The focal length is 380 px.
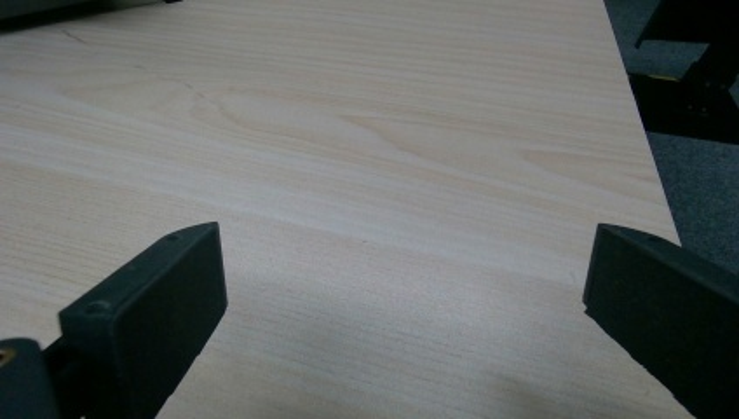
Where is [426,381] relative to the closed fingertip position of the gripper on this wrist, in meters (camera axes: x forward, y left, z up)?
(0.016, -0.011, -0.050)

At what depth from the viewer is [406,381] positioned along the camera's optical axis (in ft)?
0.419

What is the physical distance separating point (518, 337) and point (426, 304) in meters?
0.035

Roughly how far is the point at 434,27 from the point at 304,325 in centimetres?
25.7

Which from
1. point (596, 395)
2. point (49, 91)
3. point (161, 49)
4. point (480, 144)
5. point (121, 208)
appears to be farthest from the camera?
point (161, 49)

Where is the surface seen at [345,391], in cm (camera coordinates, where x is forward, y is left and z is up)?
(12.6, 0.7, -6.0)

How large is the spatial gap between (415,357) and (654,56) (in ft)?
5.795

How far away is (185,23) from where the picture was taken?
298 mm

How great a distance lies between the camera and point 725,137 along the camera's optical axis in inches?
43.80

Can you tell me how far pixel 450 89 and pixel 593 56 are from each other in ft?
0.391

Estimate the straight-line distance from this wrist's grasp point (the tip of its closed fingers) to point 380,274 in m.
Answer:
0.046

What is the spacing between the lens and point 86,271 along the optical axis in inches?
6.07

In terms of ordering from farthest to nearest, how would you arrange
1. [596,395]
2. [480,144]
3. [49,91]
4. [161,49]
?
[161,49] → [49,91] → [480,144] → [596,395]

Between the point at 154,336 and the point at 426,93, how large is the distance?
0.214 m

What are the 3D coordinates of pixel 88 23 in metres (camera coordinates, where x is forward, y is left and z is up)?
(0.297, 0.222, 0.148)

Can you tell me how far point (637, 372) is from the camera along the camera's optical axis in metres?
0.131

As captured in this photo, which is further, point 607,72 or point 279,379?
point 607,72

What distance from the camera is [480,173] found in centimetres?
19.4

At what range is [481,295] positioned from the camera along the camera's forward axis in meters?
0.149

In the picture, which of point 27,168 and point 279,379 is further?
point 27,168

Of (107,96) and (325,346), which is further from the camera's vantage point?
(107,96)

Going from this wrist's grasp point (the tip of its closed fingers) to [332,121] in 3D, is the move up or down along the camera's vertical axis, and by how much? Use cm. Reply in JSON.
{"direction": "up", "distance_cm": 6.0}

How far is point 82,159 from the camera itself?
19.8 centimetres

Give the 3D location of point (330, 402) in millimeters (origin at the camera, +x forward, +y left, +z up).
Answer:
(124, 12, -63)

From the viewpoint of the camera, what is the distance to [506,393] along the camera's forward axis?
0.126m

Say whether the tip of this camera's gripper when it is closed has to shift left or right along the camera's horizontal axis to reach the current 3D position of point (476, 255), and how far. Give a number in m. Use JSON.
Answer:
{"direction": "right", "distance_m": 0.037}
